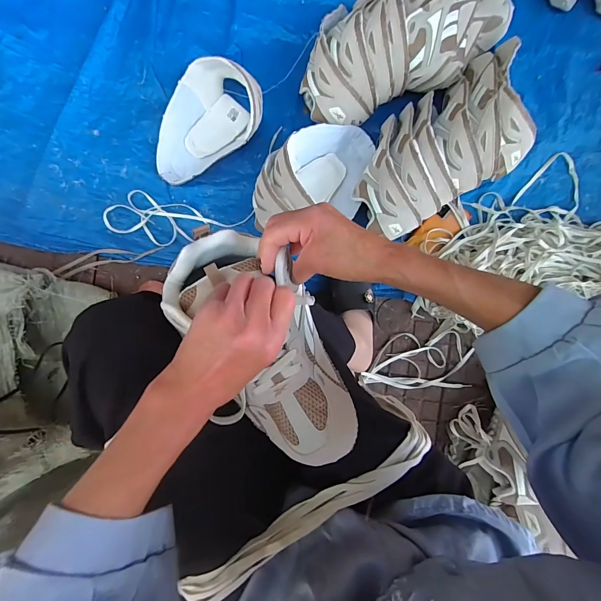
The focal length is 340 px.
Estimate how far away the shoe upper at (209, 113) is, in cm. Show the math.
Opposite edges: (233, 61), (176, 185)
Physical size ≈ 26.0 cm
Size in pixels = √((233 - 176)² + (185 - 61)²) = 136 px
Distance from the camera = focal length × physical size / size in pixels = 340 × 26.0 / 136 = 65.0 cm
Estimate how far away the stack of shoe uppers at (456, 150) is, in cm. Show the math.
Opposite edges: (516, 37), (368, 228)
Physical size ≈ 43.6 cm
Size in pixels = √((516 - 368)² + (228 - 37)²) = 242 px
Distance from the camera = focal length × physical size / size in pixels = 340 × 43.6 / 242 = 61.3 cm
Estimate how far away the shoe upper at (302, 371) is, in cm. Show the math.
Opposite edges: (209, 234), (313, 466)
Physical size ≈ 24.4 cm
Size in pixels = √((313 - 209)² + (466 - 234)²) = 254 px
Distance from the camera = focal length × physical size / size in pixels = 340 × 24.4 / 254 = 32.7 cm
